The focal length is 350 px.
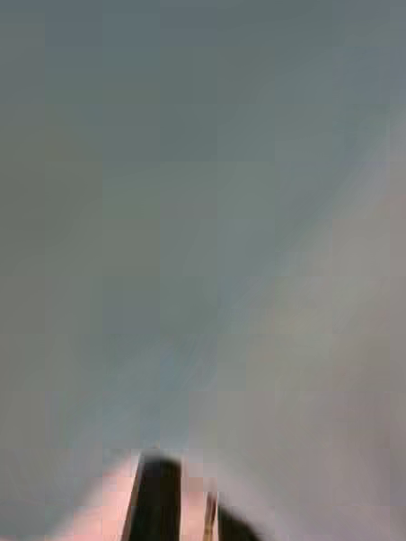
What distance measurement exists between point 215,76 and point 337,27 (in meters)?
0.044

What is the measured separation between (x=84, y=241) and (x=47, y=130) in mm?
40

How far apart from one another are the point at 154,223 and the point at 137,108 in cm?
4.0

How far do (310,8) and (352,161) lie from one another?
5.3cm

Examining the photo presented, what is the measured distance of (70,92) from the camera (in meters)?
0.120

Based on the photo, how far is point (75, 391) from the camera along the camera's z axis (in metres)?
0.123

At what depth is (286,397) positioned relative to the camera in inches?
4.74

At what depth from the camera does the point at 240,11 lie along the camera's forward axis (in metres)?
0.119

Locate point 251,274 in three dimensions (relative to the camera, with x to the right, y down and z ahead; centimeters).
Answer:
(1.7, 0.1, 12.3)

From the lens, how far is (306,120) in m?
0.122

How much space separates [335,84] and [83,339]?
124 mm

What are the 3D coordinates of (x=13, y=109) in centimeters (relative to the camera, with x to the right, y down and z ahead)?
(-6.3, -5.4, 11.8)

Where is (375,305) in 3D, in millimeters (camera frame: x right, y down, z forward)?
(59, 12, 120)

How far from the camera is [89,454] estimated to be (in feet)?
0.397

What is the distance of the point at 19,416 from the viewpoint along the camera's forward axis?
123 millimetres

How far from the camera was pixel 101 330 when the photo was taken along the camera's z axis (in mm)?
122

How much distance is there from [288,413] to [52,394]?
0.083 metres

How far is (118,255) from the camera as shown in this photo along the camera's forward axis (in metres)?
0.122
